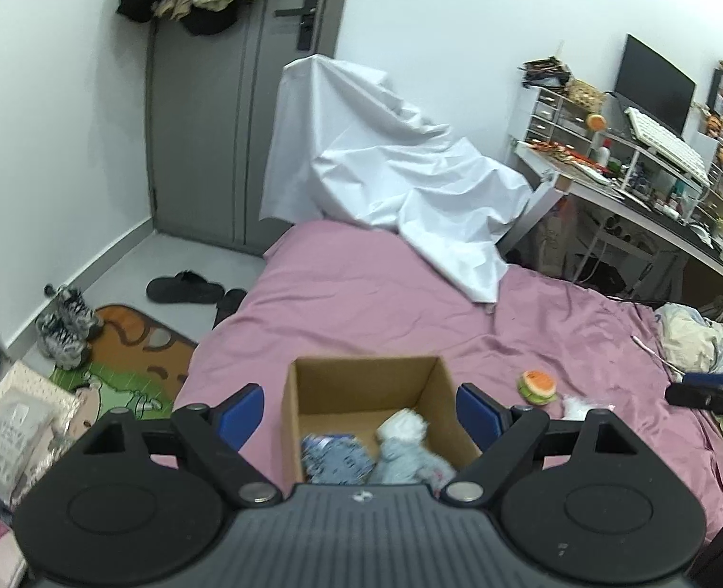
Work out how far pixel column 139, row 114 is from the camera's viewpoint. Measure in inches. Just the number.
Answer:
43.6
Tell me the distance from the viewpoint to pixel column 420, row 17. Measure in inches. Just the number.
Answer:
33.1
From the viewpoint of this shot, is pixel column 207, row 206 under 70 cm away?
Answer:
No
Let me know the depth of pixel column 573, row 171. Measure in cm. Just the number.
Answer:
72.2
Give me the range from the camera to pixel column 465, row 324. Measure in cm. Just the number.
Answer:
55.3
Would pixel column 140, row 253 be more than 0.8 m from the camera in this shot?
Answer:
Yes
